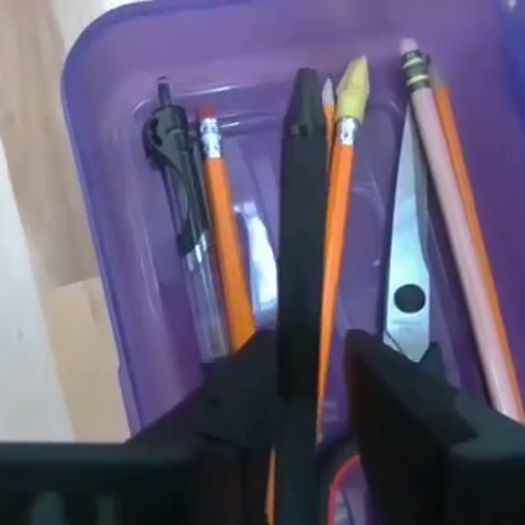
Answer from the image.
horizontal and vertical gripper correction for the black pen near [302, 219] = left 0.2 cm, up 2.7 cm
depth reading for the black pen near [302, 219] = 10.9 cm
